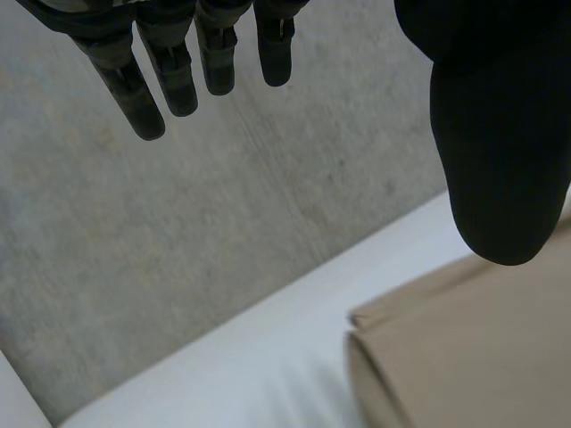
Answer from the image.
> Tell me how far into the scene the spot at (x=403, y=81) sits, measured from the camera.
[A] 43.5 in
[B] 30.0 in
[B]
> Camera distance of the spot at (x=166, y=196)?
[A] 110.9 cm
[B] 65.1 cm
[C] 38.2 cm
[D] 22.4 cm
[B]
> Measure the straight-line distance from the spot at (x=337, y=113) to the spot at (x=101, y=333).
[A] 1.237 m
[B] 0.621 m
[B]
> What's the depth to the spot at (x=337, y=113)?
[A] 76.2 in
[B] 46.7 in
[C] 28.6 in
[C]
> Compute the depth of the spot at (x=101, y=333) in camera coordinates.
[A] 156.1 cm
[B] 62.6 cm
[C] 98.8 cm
[B]
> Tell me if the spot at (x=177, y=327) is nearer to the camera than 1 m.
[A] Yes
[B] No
[A]
